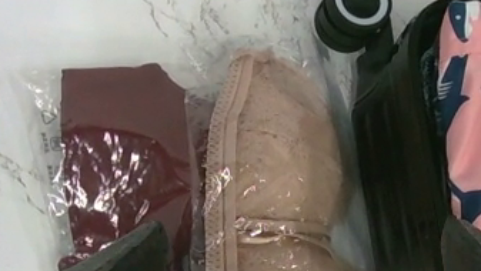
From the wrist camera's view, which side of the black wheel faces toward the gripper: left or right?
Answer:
left
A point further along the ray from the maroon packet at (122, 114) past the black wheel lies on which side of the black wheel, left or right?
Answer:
right
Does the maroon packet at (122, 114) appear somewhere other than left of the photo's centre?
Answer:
no
